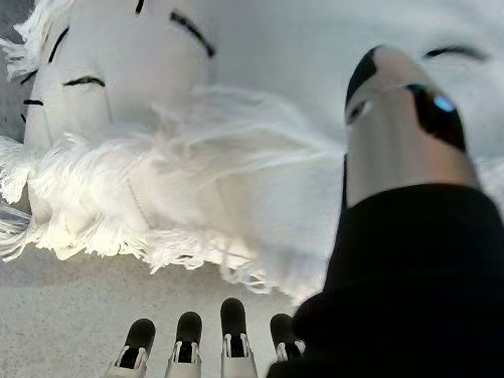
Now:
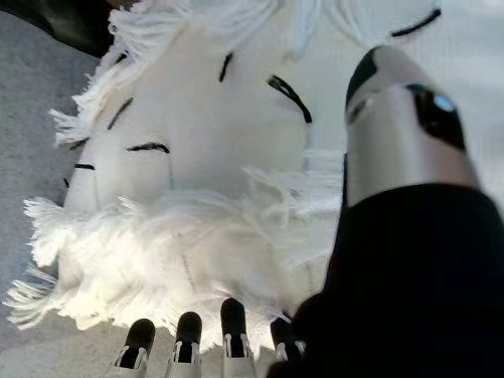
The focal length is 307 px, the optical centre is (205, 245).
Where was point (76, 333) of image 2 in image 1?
[57, 262]
